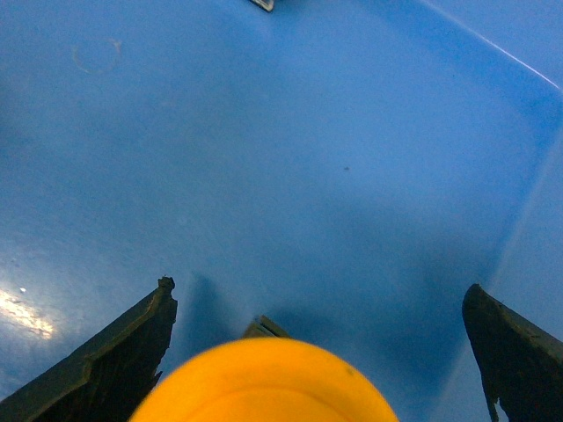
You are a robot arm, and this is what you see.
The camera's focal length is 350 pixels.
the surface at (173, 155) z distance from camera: 120 mm
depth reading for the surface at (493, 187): 133 mm
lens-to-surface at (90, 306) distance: 105 mm
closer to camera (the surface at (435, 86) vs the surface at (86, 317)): the surface at (86, 317)
